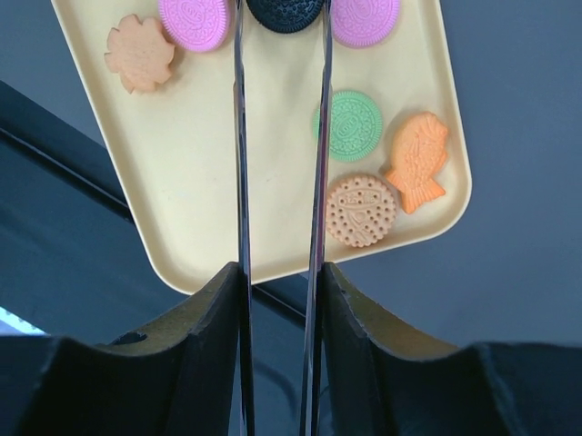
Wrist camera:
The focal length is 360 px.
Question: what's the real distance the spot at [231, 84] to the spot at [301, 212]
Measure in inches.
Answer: They're about 3.8 in apart.

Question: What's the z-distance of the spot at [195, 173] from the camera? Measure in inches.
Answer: The camera is 9.6 in from the spot at [195, 173].

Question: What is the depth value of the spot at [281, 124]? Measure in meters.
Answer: Estimated at 0.234 m.

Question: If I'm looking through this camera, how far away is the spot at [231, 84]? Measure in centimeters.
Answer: Estimated at 22.9 cm.

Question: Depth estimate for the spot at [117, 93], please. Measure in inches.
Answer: 9.2 in or so.

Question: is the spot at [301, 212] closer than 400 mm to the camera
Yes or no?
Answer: yes

